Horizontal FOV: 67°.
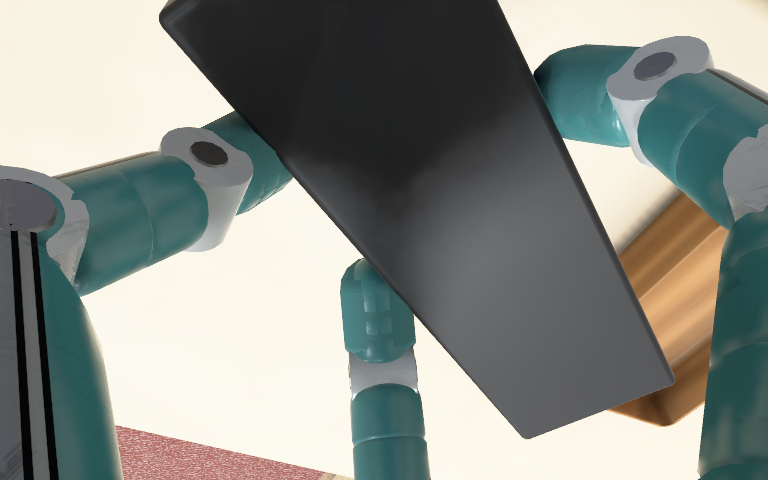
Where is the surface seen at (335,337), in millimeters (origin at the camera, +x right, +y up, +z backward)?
(-38, -77, -456)

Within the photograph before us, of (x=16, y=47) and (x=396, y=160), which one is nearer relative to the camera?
(x=396, y=160)

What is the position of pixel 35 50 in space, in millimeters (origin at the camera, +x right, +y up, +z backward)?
(-184, 100, -304)

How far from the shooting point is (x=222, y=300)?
427 mm

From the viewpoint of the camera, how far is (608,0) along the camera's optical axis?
0.296 m

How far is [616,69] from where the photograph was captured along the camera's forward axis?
0.101 m

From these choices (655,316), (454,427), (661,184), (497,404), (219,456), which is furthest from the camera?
(219,456)

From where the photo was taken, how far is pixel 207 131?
10.5 cm

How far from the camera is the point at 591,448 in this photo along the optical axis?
0.574 meters

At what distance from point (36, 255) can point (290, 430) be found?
0.504 meters

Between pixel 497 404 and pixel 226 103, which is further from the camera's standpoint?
pixel 226 103

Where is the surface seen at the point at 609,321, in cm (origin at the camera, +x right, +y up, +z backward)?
(5.9, -2.1, -15.1)

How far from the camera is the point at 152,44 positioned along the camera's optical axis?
304 millimetres

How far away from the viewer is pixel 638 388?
0.171 m

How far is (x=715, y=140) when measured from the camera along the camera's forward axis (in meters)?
0.079

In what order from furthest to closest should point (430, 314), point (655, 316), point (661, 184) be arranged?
point (655, 316) → point (661, 184) → point (430, 314)

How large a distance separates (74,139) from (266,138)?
0.922ft

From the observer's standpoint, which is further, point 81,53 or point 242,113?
point 81,53

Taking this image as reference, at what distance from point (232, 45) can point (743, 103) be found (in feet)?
0.259

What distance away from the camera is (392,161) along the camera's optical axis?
11.5 centimetres

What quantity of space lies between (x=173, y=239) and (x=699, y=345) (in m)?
0.482

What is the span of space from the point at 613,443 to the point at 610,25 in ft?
1.390

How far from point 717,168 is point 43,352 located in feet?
0.278
